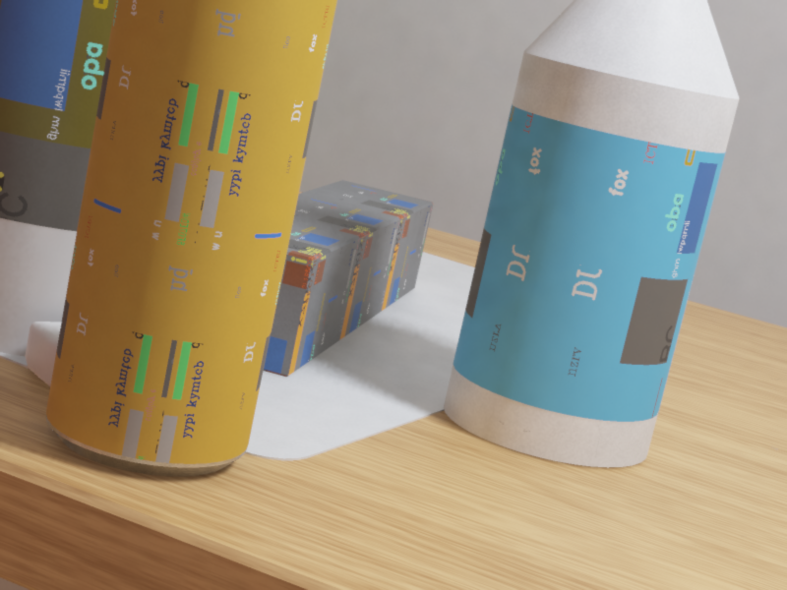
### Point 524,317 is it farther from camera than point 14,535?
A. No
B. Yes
B

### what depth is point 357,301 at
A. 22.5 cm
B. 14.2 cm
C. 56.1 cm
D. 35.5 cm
C

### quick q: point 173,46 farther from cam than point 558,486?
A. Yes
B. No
B

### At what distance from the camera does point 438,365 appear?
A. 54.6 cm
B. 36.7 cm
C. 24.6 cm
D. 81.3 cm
A

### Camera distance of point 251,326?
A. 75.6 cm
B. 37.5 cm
B

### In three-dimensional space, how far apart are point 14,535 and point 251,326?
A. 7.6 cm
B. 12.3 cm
A

